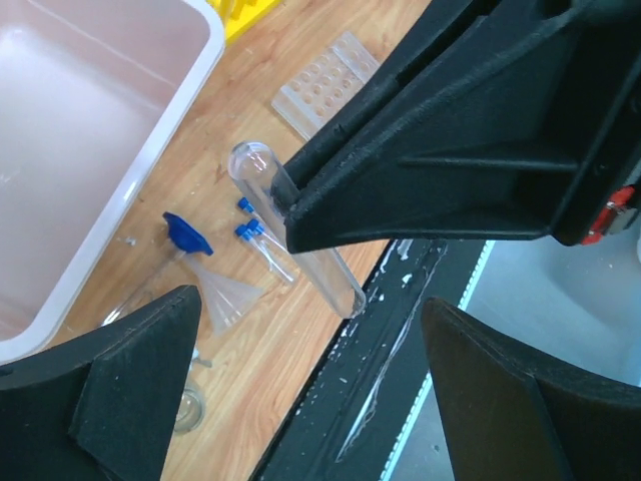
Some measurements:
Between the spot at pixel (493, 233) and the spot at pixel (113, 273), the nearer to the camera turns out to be the spot at pixel (493, 233).
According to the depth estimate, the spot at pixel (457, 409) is 11.0 cm from the camera.
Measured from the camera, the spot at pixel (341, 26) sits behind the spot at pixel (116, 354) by 48.7 cm.
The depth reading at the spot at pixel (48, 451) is 6.4 cm.
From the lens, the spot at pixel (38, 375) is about 7.0 cm away.
